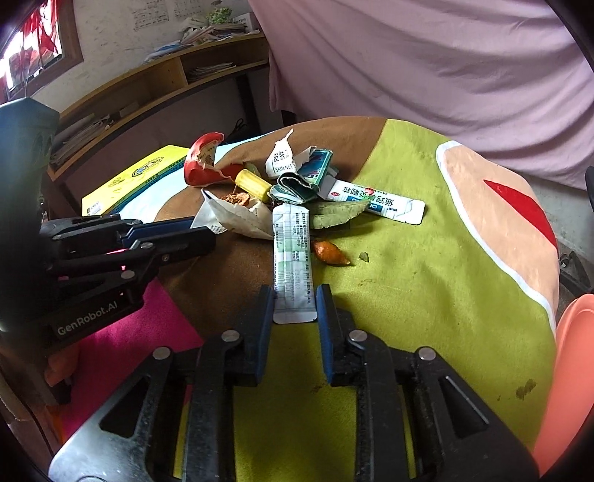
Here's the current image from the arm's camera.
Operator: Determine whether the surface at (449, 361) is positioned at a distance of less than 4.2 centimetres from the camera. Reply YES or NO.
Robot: NO.
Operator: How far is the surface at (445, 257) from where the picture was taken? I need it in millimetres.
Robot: Somewhere near 117 millimetres.
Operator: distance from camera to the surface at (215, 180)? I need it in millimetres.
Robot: Maybe 186 millimetres.
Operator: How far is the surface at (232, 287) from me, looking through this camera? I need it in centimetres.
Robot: 12.3 centimetres, roughly.
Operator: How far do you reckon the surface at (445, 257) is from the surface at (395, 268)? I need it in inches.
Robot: They're about 1.4 inches apart.
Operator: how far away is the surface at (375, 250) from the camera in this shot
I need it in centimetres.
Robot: Close to 13.3 centimetres.
